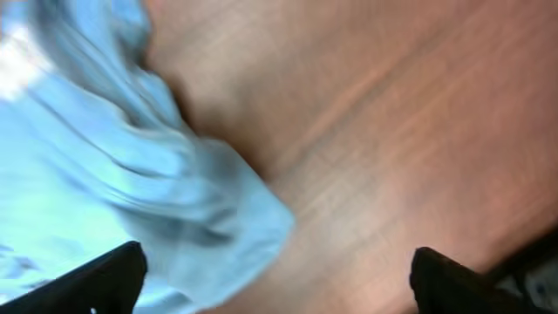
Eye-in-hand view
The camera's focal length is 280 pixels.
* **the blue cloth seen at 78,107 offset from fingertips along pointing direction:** 0.10 m.
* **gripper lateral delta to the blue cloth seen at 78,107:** Left by 0.12 m.
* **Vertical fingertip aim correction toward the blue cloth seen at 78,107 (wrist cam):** Up.
